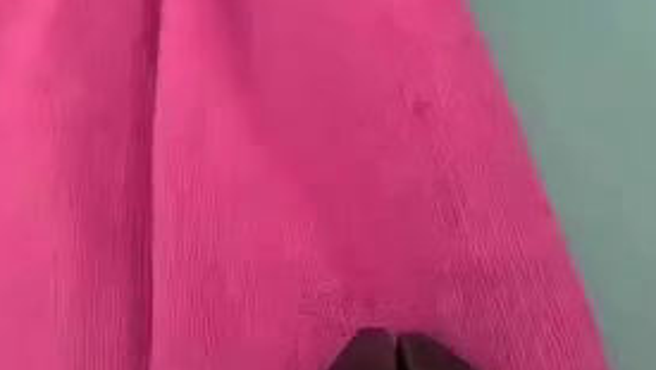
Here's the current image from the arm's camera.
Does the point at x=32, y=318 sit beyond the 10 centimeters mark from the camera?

yes

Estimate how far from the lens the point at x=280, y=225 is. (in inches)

around 5.4 inches

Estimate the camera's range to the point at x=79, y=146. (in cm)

around 15.8 centimeters

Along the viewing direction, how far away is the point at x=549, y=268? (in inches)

around 4.8 inches

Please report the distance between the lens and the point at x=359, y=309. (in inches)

around 5.1 inches

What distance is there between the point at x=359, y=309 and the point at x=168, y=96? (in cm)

around 5.9 centimeters

